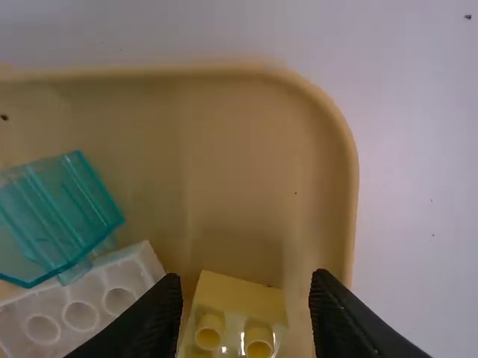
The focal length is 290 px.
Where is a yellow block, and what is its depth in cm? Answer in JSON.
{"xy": [243, 295], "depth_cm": 9.9}
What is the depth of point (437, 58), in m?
0.090
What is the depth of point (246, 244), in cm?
10.9
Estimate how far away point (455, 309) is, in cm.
11.4
